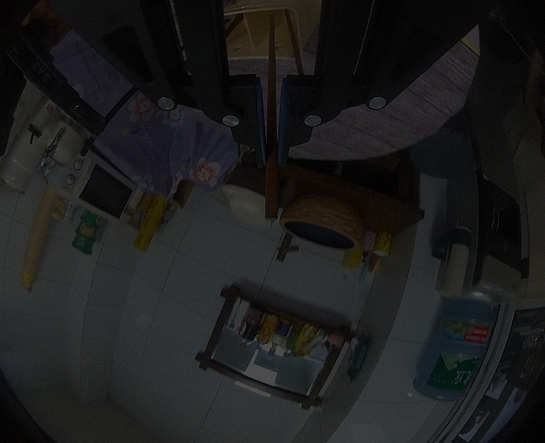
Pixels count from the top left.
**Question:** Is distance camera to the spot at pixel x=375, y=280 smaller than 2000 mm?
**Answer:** yes

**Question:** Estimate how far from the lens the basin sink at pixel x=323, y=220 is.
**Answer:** 754 mm

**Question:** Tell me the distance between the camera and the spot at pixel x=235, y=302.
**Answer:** 1077 mm

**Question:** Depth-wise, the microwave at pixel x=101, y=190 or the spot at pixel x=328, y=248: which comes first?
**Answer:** the microwave at pixel x=101, y=190

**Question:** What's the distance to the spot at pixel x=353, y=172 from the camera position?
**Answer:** 1039 mm

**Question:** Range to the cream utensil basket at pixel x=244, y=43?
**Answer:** 222 mm

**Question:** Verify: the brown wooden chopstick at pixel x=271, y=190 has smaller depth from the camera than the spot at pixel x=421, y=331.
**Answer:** yes

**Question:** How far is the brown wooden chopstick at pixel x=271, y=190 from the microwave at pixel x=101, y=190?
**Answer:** 1061 mm

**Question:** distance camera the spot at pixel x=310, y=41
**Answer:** 274 mm

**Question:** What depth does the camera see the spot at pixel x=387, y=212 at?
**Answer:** 761 mm

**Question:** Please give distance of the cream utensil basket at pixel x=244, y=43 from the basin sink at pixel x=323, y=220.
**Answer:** 637 mm

